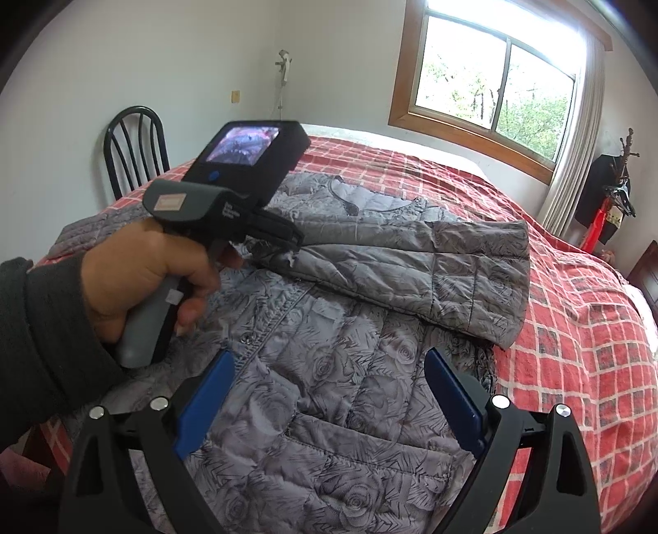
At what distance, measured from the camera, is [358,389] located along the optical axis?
0.541 ft

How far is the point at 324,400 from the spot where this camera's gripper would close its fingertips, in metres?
0.05

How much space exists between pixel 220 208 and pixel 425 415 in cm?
18.3

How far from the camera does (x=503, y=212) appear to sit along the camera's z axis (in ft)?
1.69

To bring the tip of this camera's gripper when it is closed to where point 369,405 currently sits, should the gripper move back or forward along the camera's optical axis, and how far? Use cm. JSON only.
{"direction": "forward", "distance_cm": 2.7}

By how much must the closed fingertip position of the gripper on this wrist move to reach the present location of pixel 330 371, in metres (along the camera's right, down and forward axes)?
(0.000, 0.030, 0.045)

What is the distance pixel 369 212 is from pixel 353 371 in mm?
282

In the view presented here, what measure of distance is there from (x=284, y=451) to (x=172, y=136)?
1420mm

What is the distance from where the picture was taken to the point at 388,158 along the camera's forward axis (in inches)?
26.52

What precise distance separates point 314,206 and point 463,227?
0.23 metres

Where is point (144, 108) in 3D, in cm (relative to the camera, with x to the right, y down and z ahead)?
(-80.7, -75.0, 68.3)

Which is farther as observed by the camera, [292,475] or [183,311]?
[183,311]

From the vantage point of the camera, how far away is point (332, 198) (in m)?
0.41

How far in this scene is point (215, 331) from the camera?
0.19m

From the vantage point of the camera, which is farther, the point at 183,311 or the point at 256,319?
the point at 256,319

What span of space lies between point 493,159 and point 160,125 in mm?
2157

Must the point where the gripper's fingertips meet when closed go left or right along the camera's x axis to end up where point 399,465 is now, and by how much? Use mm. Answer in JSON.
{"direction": "right", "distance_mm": 44}

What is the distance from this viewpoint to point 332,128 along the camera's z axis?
103.0 cm

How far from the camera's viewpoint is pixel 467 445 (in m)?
0.06

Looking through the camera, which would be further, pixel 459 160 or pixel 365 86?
pixel 365 86

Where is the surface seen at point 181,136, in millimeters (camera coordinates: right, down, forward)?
(-782, -765, 1020)

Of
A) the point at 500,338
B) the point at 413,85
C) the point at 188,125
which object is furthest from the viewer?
the point at 413,85

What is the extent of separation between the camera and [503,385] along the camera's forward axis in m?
0.18

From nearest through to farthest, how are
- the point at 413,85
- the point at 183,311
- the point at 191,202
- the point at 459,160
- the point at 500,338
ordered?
the point at 191,202, the point at 183,311, the point at 500,338, the point at 459,160, the point at 413,85

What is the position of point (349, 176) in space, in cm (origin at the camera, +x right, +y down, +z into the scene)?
(4.7, -22.9, 53.1)

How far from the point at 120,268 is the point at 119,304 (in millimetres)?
21

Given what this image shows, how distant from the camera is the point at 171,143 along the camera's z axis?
38.57 inches
